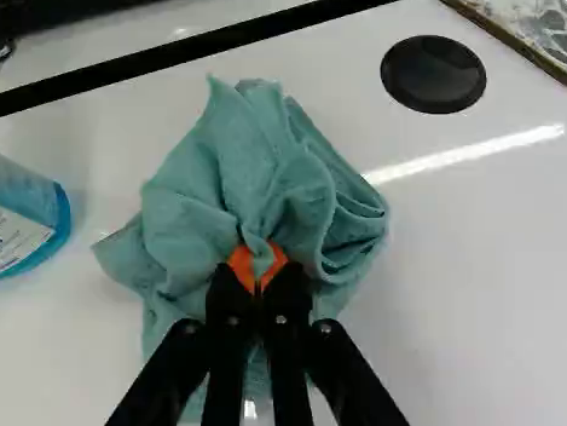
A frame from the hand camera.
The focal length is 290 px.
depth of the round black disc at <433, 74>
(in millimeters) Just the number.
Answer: 270
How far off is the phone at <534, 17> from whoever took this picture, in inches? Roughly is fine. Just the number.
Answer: 11
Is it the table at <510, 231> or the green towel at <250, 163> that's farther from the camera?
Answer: table
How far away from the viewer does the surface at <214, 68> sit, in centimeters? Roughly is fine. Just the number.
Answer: 28
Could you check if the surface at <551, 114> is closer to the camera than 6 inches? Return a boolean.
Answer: false
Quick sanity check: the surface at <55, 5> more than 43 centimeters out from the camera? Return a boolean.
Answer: false
